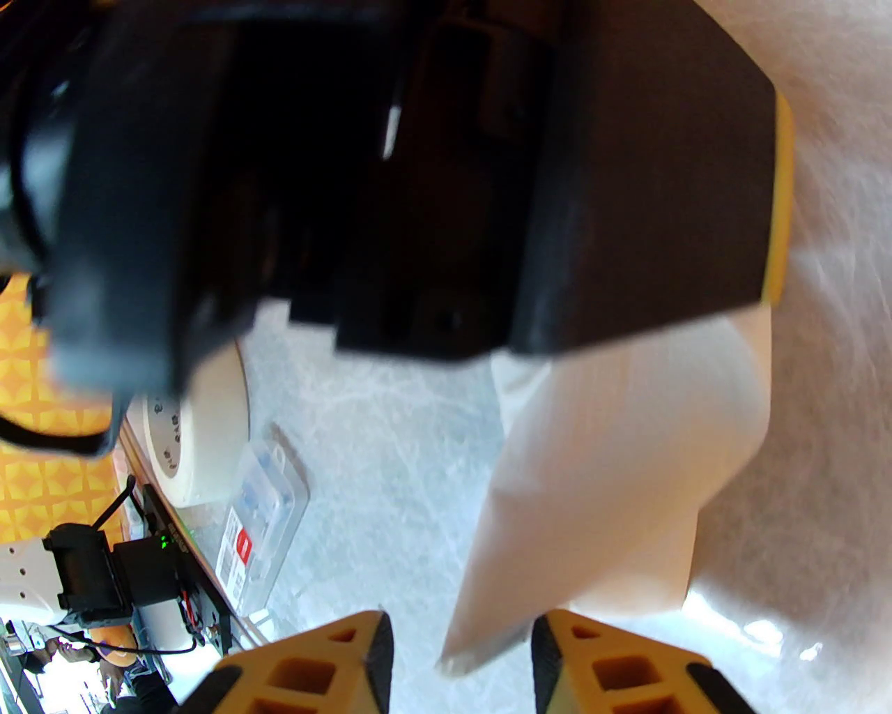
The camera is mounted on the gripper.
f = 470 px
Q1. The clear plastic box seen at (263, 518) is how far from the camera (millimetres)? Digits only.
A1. 204

